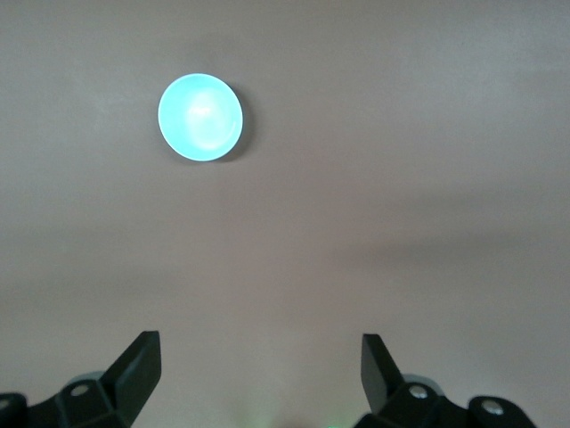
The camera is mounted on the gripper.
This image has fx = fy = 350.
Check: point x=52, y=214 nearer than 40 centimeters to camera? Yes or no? no
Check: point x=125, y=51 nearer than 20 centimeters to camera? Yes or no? no
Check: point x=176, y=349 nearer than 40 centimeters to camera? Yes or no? no
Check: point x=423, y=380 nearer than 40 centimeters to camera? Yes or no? no
